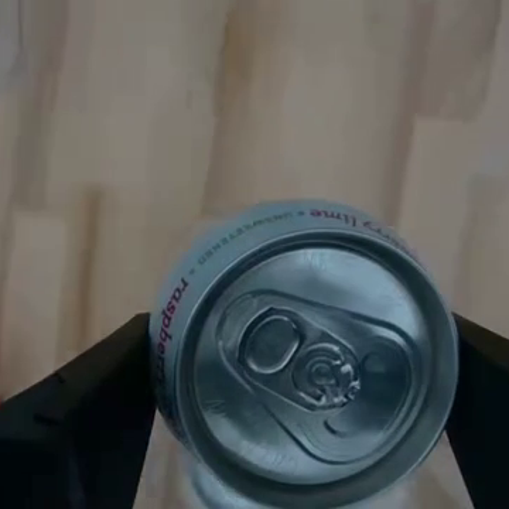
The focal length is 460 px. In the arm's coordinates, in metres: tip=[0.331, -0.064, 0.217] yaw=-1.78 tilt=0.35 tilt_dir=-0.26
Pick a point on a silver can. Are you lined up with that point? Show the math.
Silver can: pixel (303, 330)
Going straight down, the gripper lands at: (281, 338)
Error right in the picture ≈ 0.003 m
Error up in the picture ≈ 0.005 m
Picture right, in the arm's axes = (cos(yaw), sin(yaw)) = (cos(-1.78), sin(-1.78)) = (-0.208, -0.978)
Picture up, in the arm's axes = (-sin(yaw), cos(yaw)) = (0.978, -0.208)
Move = error right × picture right + error up × picture up = 0.003 × (-0.208, -0.978) + 0.005 × (0.978, -0.208) = (0.004, -0.004) m
Goal = tip + move = (0.331, -0.064) + (0.004, -0.004) = (0.335, -0.068) m
Distance to move = √(0.004² + (-0.004)²) = 0.006 m
Lined up (within 0.02 m)? 0.006 < 0.02, so yes
